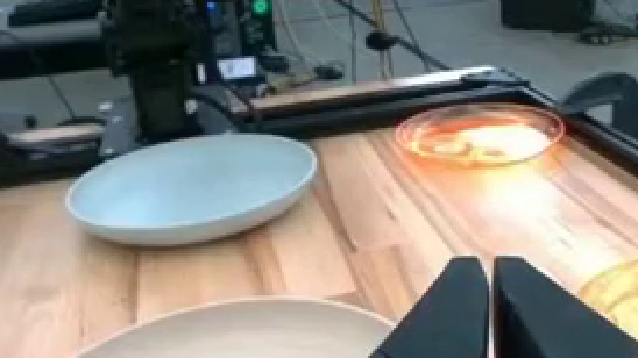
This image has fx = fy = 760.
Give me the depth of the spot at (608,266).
0.463 m
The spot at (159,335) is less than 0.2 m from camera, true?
no
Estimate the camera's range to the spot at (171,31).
0.703 m
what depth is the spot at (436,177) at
0.631 m
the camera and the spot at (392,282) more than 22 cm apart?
yes
